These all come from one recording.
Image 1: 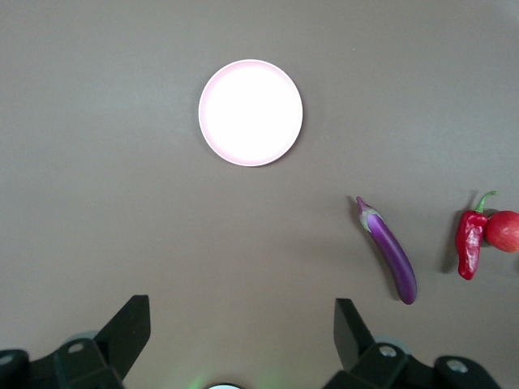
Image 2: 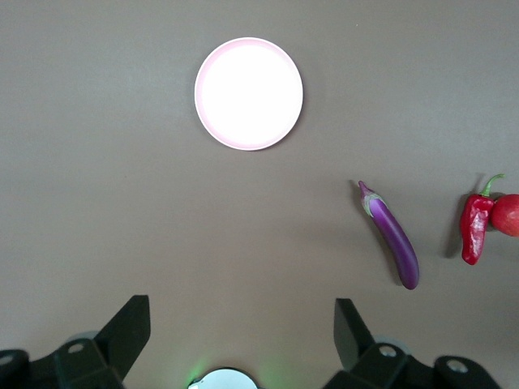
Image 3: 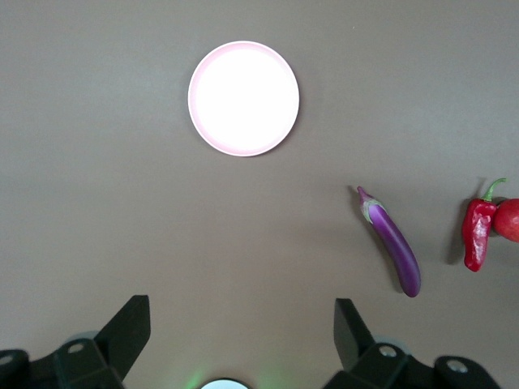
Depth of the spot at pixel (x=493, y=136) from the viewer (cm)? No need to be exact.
58

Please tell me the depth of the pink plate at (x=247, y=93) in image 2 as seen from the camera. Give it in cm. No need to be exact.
59

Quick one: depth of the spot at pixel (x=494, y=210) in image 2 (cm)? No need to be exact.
59

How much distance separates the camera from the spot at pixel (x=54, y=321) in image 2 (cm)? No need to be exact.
72

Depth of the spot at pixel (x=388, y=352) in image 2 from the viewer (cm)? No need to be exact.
10

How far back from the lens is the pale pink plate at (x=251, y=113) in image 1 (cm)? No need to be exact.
61

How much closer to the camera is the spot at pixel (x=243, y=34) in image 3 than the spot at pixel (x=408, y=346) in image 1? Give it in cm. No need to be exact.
13

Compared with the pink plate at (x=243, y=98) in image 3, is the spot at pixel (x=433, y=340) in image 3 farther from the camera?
yes

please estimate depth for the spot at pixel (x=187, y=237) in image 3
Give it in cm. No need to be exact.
64

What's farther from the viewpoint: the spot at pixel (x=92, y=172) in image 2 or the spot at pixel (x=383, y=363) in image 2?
spot at pixel (x=92, y=172) in image 2

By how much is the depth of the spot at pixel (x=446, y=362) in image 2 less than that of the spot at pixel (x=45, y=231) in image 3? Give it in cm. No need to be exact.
55

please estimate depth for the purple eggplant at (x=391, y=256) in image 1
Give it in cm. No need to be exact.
62

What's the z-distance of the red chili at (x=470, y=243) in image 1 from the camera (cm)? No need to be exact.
61

